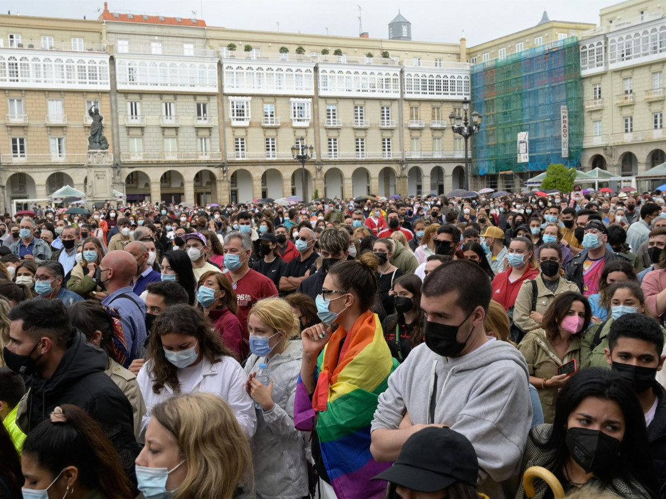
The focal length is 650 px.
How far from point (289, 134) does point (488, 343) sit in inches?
2029

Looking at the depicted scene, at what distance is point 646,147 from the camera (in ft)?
150

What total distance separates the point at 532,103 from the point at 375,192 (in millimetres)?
14840

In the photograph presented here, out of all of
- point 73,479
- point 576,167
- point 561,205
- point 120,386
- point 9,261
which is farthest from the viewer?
point 576,167

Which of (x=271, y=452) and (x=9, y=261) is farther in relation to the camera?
(x=9, y=261)

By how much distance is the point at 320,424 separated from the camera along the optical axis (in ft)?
11.7

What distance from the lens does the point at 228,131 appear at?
51.3m

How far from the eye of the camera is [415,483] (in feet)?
7.06

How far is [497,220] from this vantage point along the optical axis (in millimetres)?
18794

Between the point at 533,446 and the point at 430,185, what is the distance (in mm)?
59145

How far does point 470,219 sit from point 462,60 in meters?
52.7

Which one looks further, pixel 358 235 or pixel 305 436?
pixel 358 235

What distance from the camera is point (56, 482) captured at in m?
2.90

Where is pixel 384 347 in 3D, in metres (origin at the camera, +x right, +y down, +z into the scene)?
(0.30, 0.56, 3.69)

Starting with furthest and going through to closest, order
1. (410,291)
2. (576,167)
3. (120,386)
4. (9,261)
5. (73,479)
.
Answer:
(576,167), (9,261), (410,291), (120,386), (73,479)

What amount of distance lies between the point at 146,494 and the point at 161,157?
159ft

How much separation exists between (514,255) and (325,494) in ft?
12.8

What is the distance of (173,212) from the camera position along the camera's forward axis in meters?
31.0

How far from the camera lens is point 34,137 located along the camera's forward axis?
4601 centimetres

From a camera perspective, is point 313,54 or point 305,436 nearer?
point 305,436

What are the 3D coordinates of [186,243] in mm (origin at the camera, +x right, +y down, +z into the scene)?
(-1856, -75, 8247)

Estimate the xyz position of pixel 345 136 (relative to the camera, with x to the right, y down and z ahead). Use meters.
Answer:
(1.04, -9.61, 55.09)

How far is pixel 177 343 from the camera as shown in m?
3.96
